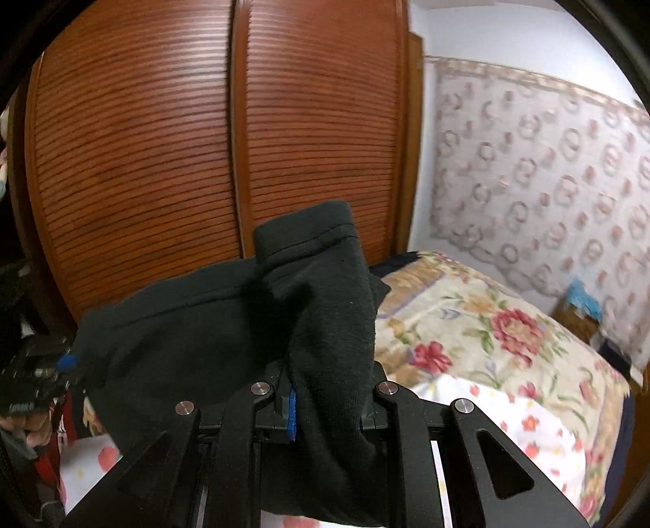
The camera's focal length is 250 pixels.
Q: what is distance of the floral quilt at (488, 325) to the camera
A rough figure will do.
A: 807 mm
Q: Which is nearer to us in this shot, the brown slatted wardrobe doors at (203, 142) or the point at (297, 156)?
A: the brown slatted wardrobe doors at (203, 142)
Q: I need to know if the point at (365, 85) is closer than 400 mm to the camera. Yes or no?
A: no
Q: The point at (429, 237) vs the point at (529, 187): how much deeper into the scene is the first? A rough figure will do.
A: 832 mm
